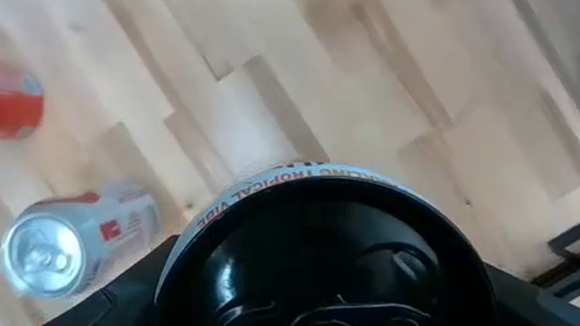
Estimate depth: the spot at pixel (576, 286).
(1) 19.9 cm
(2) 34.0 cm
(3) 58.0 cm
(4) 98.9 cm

2

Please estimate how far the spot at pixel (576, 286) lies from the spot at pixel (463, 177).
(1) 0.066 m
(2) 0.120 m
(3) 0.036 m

2

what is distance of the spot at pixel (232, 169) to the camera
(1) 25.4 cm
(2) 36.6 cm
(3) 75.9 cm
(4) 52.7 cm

2

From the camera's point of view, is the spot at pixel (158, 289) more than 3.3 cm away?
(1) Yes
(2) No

1

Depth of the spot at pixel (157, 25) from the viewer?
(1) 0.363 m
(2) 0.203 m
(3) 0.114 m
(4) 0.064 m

1

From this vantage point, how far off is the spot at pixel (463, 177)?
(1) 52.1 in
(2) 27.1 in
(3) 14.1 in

3

